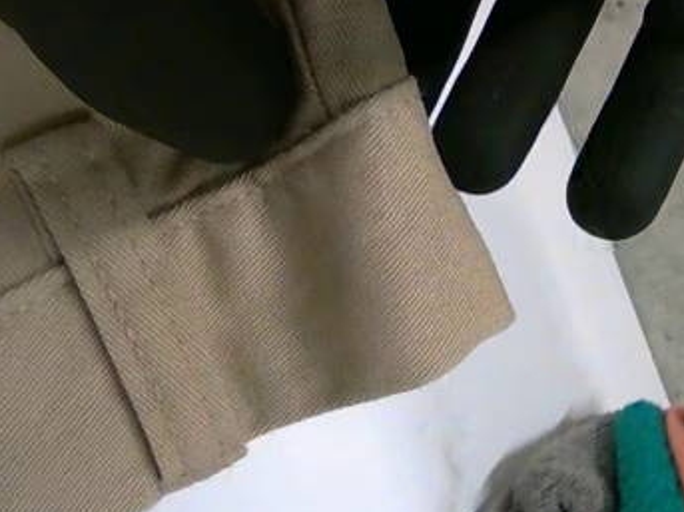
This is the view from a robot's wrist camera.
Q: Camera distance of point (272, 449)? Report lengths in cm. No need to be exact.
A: 27 cm.
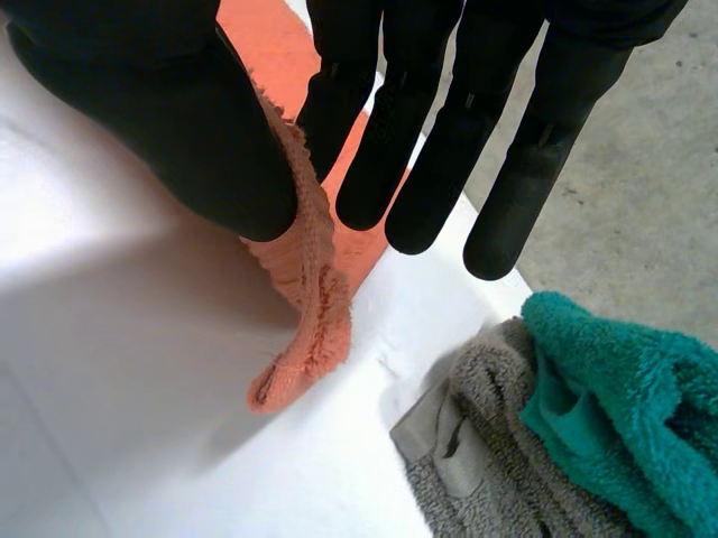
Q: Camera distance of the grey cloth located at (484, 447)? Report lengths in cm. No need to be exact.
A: 22 cm.
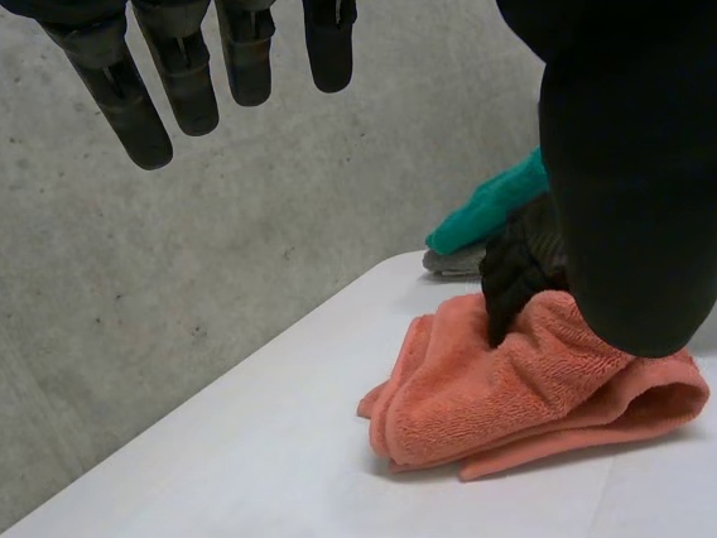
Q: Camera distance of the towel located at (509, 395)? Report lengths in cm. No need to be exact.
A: 32 cm.
